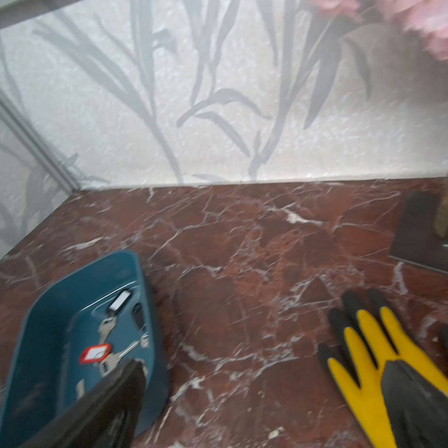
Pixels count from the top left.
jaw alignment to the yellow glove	9.6cm to the right / 15.4cm down.
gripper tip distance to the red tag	37.3cm.
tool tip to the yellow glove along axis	9.1cm.
